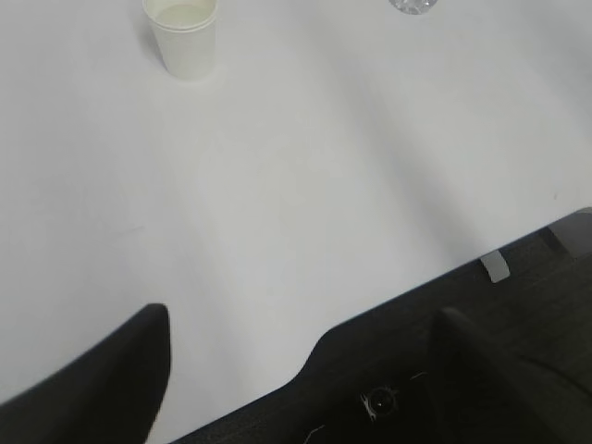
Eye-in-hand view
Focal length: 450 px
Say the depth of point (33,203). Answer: roughly 40.3cm
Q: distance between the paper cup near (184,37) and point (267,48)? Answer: roughly 12.5cm
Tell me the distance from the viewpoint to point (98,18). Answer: roughly 49.9cm
